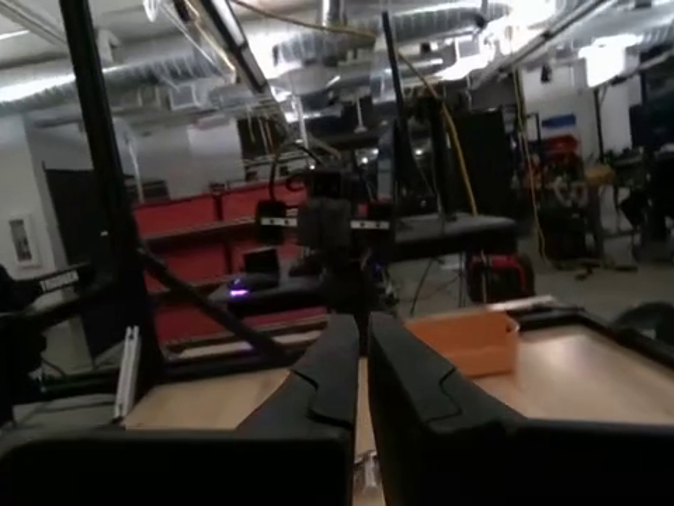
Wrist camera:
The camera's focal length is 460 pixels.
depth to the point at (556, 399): 0.5 metres
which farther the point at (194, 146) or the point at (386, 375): The point at (194, 146)
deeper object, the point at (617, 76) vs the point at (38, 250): The point at (617, 76)
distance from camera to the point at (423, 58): 4.8 metres
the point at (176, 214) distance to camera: 2.6 metres
